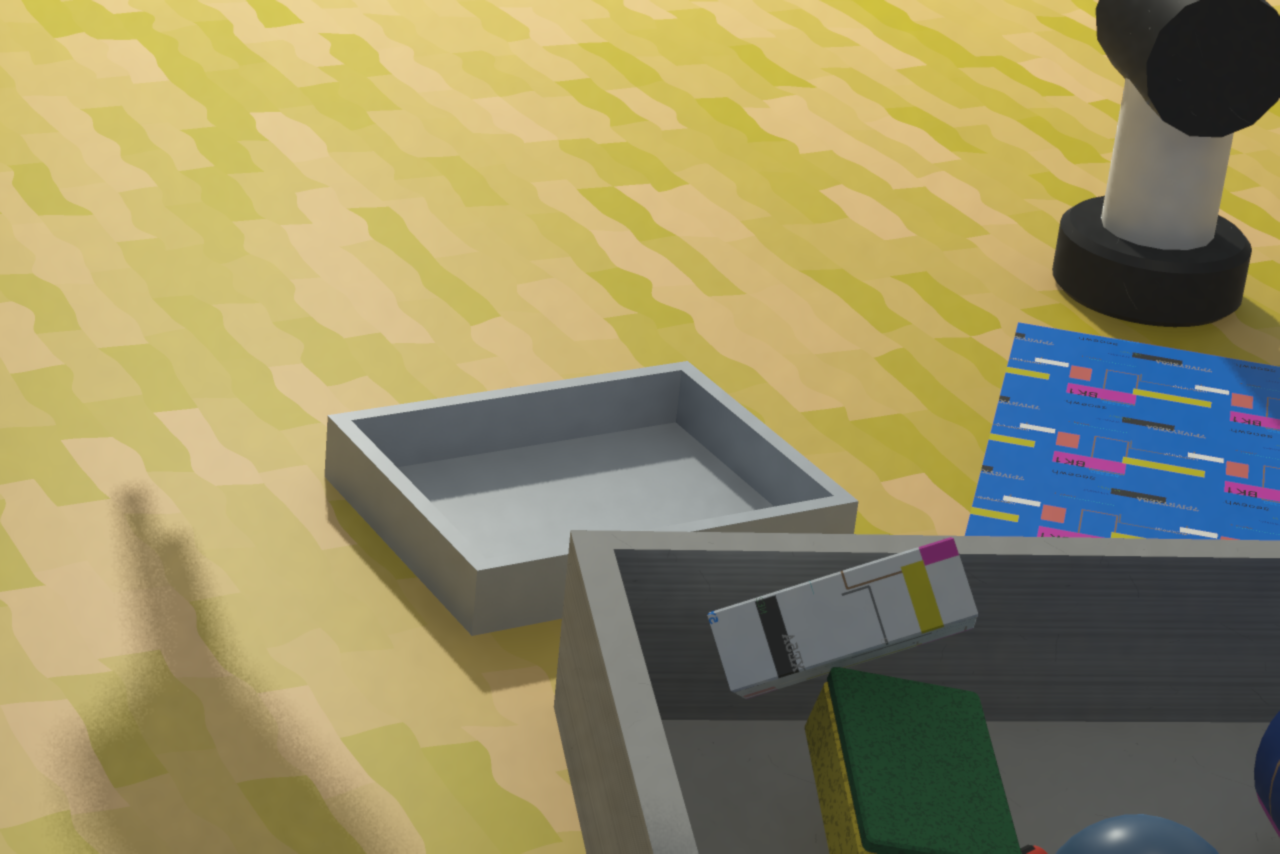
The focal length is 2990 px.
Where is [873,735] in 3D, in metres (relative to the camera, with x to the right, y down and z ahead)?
(0.078, 0.103, 1.001)

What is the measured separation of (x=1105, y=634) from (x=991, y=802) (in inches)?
5.86

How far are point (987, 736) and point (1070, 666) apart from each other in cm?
11.5

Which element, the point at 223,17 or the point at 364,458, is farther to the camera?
the point at 223,17

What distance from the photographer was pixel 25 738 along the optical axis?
1063 millimetres

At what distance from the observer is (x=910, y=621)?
98.7cm

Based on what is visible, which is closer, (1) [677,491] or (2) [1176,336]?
(1) [677,491]

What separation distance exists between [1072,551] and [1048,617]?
27 millimetres

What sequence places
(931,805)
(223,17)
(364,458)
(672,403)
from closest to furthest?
(931,805) < (364,458) < (672,403) < (223,17)

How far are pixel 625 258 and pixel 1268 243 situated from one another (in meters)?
0.361

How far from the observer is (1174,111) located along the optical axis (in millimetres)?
1448

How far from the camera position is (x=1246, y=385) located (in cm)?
139.3

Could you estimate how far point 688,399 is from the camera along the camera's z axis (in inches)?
52.16

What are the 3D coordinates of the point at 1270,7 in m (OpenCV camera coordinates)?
(0.302, -0.201, 1.432)

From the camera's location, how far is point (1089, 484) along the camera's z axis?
1.284 metres

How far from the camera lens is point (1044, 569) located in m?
1.104

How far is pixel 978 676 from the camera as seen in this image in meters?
1.121

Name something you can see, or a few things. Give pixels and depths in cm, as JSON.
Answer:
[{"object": "tray", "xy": [562, 470], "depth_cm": 128.5}]
